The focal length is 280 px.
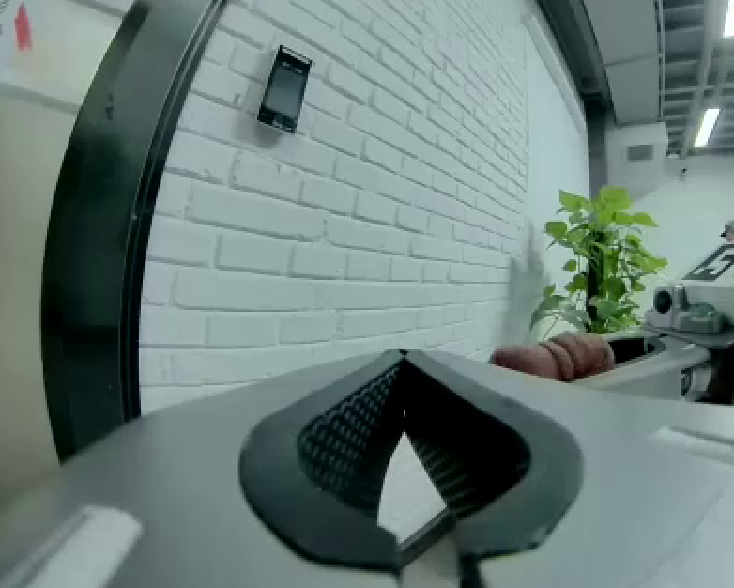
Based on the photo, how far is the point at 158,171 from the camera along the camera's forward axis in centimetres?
33.0

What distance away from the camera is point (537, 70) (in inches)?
50.12

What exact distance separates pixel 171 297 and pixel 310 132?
1.211ft

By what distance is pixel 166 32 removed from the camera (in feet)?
0.81

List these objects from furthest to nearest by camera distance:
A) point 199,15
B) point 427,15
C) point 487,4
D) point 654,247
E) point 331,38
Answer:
point 654,247
point 487,4
point 427,15
point 331,38
point 199,15

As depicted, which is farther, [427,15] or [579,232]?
[579,232]

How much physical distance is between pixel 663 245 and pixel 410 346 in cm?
436.4

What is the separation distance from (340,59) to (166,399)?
709 mm

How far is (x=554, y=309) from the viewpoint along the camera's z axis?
1063 mm

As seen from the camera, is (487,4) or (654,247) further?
(654,247)

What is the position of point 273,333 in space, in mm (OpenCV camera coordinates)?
(-167, 74, 517)

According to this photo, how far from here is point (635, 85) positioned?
1.74 meters

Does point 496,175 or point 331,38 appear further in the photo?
point 496,175

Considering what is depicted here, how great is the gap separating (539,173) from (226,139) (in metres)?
1.61

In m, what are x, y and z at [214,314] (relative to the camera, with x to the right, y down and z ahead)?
(-0.242, 0.041, 0.445)

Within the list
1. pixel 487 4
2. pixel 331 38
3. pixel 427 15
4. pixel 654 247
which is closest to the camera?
pixel 331 38

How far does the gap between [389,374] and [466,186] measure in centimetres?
87.9

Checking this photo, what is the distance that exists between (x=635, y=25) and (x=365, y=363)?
126.82 inches

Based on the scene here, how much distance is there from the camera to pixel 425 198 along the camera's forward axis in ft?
2.34

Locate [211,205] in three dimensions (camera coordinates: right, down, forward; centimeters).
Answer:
(-24.5, -12.5, 40.3)

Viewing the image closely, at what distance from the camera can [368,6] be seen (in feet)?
1.52

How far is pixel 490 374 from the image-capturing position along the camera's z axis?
95 mm

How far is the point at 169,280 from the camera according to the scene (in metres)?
0.39
